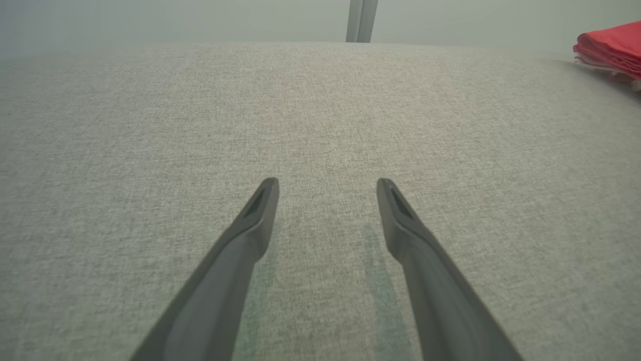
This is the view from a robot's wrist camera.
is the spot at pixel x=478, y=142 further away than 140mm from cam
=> yes
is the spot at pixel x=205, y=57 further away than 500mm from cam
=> no
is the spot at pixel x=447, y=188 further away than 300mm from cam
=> no
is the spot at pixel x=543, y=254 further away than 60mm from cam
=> yes
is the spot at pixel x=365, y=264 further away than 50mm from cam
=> yes
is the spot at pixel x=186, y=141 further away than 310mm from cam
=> no
